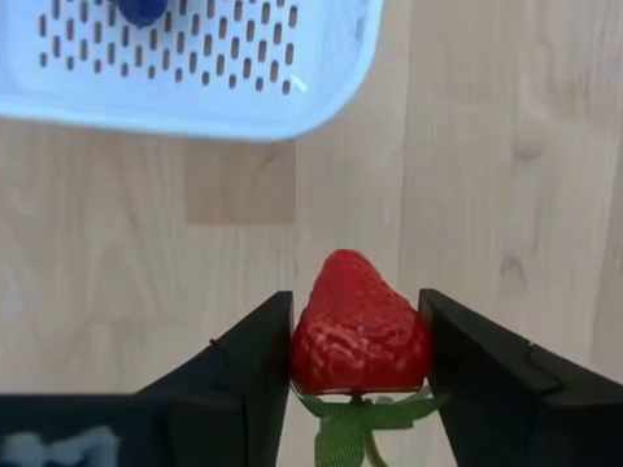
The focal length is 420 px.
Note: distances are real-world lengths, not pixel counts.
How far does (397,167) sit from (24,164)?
0.546 ft

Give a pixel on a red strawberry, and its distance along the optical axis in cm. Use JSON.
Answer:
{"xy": [360, 328], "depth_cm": 9.1}

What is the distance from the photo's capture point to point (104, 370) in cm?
20.3

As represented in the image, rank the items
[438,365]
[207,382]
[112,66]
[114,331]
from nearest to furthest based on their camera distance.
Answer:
[207,382] < [438,365] < [112,66] < [114,331]

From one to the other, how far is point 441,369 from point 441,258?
0.380ft

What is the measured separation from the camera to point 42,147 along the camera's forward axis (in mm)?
185

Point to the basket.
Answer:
(222,117)

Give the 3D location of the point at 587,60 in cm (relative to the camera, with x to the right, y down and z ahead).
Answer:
(12.3, -7.7, 18.4)

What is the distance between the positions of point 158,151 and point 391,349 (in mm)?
142

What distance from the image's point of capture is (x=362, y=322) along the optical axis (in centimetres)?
9.2

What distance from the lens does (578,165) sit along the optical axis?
0.19 m

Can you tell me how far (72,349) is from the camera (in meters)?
0.20

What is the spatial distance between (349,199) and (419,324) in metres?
0.10

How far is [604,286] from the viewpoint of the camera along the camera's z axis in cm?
20.1

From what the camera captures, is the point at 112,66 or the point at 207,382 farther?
the point at 112,66

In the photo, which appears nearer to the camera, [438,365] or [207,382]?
[207,382]

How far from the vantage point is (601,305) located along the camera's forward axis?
202 mm

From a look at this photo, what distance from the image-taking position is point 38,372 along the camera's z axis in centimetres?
20.4

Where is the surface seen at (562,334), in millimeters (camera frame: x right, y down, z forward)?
(125, 50, 205)
